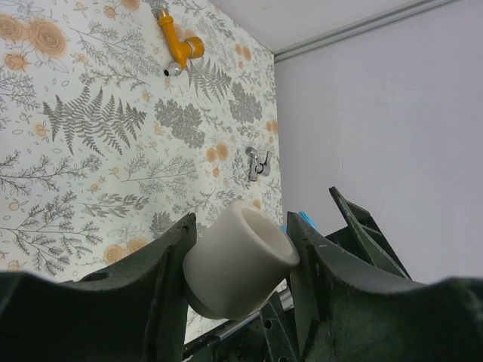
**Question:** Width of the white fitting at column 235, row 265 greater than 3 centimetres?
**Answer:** yes

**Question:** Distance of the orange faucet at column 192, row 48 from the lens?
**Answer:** About 55.7 centimetres from the camera.

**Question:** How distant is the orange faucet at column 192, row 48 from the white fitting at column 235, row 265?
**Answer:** My estimate is 54.4 centimetres.

